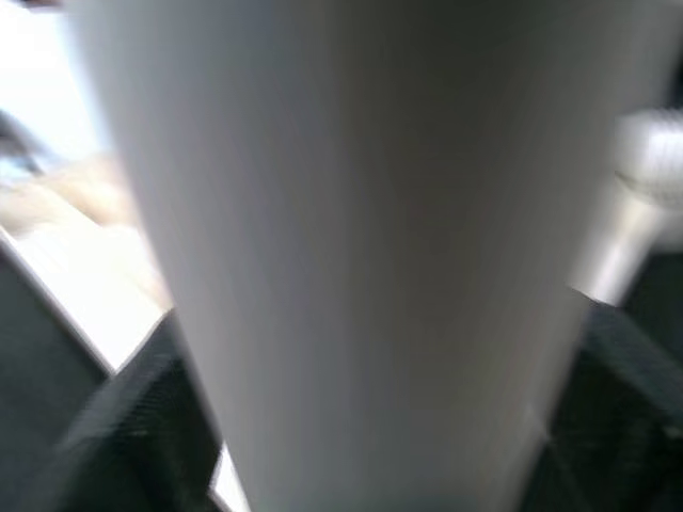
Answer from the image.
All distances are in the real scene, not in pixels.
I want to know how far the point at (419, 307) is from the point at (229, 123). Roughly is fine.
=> 3 centimeters
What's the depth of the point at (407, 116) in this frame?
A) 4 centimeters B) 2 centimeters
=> A
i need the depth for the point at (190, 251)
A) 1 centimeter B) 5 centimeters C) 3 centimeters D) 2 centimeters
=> B
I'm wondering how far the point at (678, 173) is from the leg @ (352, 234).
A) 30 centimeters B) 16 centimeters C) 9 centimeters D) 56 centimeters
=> A
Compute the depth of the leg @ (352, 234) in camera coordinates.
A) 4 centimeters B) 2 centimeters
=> A
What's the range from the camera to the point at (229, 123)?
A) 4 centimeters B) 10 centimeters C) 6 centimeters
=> A
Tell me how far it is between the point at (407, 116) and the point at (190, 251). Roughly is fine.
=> 3 centimeters
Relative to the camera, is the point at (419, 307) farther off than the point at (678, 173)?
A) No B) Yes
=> A
